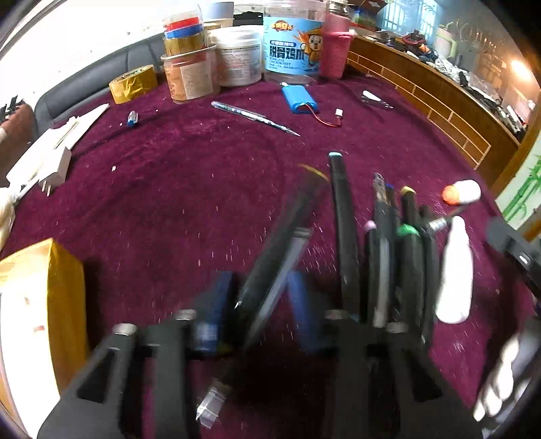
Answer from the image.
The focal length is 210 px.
The surface at x=433, y=183 and the surface at x=389, y=298 sit about one hundred seventy-five millimetres from each other.
A string stretched from the surface at x=157, y=235 to the surface at x=174, y=337 would measure ninety-eight millimetres.
The estimated depth of the surface at x=220, y=394 from the camera is eighty-seven millimetres.
The camera sees the surface at x=198, y=326 at a depth of seventy-one millimetres.
The scene depth at the surface at x=191, y=149 is one hundred ninety-six millimetres.
